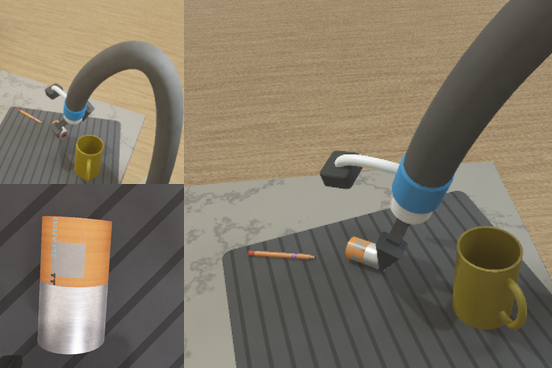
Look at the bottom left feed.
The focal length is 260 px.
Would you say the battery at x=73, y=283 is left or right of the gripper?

Left, judging by the image.

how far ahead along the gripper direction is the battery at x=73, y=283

Estimated 0.01 metres.

